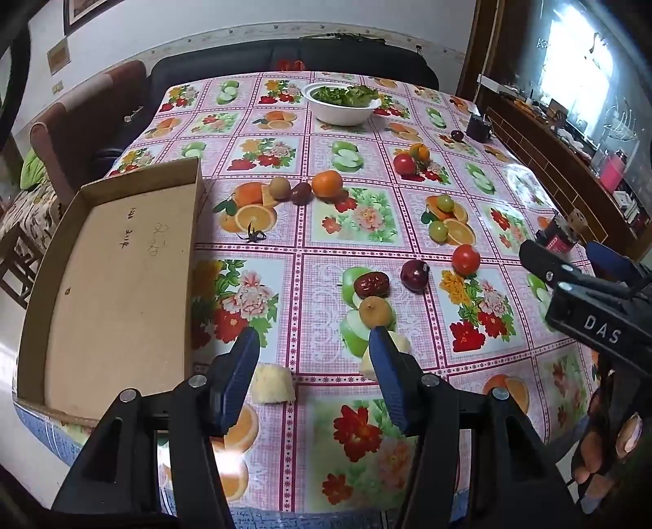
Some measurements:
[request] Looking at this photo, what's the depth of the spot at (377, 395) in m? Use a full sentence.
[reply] The image puts the spot at (377, 395) at a depth of 0.166 m.
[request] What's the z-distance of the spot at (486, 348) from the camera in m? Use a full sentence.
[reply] The depth of the spot at (486, 348) is 0.185 m.
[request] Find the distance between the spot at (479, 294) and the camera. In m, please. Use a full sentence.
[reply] The z-distance from the camera to the spot at (479, 294) is 0.221 m.
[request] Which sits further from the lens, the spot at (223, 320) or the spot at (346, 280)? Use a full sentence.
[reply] Measured from the camera, the farther of the spot at (346, 280) and the spot at (223, 320) is the spot at (346, 280).
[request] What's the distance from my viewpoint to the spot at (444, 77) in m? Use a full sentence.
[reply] The spot at (444, 77) appears at a camera distance of 1.152 m.
